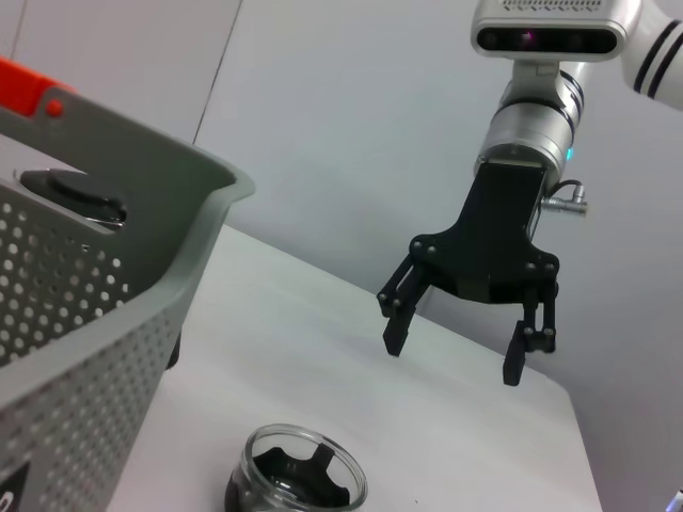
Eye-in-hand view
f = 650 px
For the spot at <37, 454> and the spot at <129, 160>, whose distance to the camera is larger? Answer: The spot at <129, 160> is further.
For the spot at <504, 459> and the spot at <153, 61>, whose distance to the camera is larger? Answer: The spot at <153, 61> is further.
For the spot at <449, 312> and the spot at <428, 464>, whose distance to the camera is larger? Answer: The spot at <449, 312> is further.
